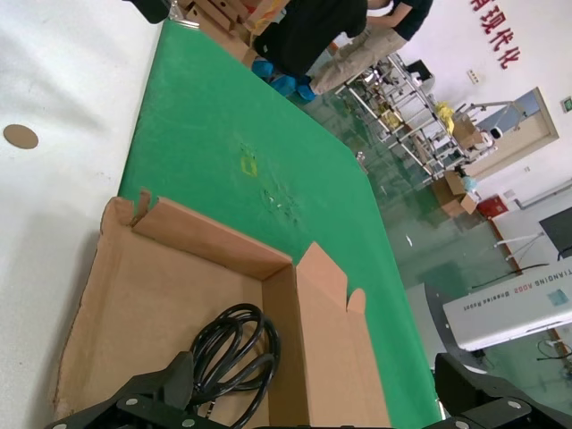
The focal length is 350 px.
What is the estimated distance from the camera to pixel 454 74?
493.2 cm

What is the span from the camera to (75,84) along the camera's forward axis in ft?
1.258

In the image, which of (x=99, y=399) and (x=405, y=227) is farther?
(x=405, y=227)

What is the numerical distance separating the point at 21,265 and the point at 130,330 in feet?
0.309

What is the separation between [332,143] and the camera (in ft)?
2.810

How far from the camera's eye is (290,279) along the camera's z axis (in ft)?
1.327

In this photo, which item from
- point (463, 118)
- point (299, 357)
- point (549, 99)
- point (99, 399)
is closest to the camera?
point (99, 399)

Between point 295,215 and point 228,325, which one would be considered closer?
point 228,325

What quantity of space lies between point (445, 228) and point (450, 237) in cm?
13.9

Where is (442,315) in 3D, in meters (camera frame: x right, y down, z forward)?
(0.981, 0.630, 2.205)

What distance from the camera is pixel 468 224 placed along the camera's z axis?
18.614ft

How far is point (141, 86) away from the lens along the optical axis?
0.465 meters

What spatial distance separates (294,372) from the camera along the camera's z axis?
0.349 metres

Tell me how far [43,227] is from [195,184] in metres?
0.181

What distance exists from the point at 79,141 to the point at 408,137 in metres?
5.060

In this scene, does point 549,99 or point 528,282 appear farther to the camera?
point 549,99

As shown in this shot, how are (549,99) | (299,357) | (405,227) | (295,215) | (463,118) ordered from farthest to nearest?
(549,99) > (463,118) > (405,227) > (295,215) > (299,357)

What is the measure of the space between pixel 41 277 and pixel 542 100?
662.6cm

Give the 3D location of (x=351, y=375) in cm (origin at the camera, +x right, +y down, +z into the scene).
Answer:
(8.1, 20.3, 44.4)

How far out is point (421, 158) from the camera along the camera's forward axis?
16.877ft

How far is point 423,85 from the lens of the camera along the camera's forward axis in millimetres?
4223

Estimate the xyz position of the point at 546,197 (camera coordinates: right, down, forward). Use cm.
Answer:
(470.9, -33.9, 630.7)

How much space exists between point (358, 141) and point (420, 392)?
362.5 cm
